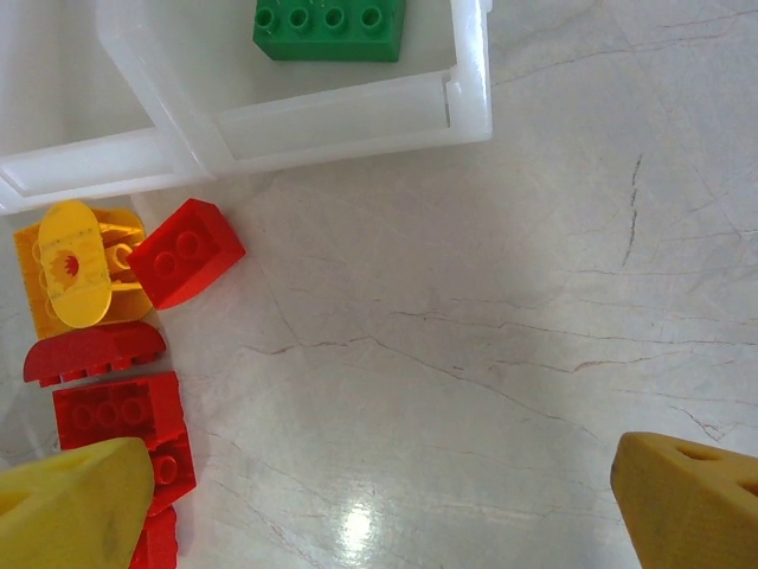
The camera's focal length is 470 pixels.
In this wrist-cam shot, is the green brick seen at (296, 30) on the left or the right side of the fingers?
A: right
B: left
B
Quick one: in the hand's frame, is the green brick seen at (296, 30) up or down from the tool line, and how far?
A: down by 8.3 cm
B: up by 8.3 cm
B
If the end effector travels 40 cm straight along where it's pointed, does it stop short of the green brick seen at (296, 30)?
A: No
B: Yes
A
